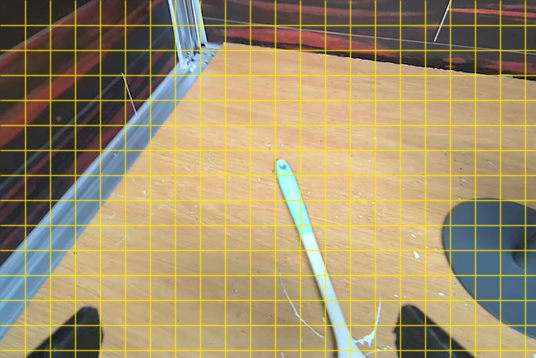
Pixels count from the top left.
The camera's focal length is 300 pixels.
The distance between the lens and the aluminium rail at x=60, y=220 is 37.6 centimeters.
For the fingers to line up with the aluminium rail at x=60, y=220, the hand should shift 22.4 centimeters to the left.
